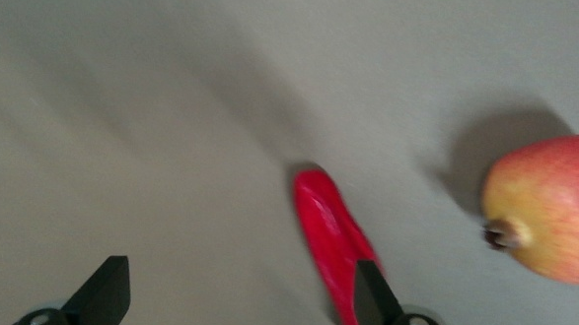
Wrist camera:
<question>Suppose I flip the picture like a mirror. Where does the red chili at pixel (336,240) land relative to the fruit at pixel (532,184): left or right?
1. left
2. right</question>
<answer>2</answer>
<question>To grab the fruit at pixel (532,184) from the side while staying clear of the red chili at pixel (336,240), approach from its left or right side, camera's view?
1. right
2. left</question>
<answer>1</answer>
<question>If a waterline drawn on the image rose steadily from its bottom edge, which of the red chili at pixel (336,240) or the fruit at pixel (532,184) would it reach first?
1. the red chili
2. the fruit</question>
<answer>1</answer>
